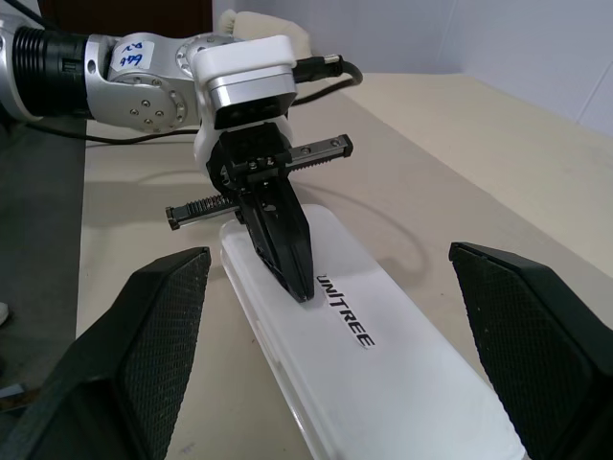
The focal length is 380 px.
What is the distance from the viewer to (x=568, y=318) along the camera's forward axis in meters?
0.064

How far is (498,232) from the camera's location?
0.347 metres

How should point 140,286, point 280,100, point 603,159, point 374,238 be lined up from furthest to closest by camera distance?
point 603,159 → point 374,238 → point 280,100 → point 140,286

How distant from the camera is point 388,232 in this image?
0.318 m

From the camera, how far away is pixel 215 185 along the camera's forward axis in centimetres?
23.7

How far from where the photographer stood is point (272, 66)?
17.2 centimetres

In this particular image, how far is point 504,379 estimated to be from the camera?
77 millimetres

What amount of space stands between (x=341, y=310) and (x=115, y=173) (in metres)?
0.248

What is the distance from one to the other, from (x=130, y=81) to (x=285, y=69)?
0.131m

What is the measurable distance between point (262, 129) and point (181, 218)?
0.073 meters

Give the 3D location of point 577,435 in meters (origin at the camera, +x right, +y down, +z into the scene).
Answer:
(0.044, 0.033, 0.060)

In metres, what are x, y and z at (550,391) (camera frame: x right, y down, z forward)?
(0.043, 0.028, 0.064)

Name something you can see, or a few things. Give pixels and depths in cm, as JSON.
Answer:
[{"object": "case", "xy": [383, 364], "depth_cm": 19.0}]

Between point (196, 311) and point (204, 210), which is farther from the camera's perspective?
point (204, 210)

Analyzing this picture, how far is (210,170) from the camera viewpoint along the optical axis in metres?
0.234

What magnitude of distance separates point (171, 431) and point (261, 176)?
161 millimetres

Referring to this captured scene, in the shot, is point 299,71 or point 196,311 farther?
point 299,71

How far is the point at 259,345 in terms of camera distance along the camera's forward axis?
216mm
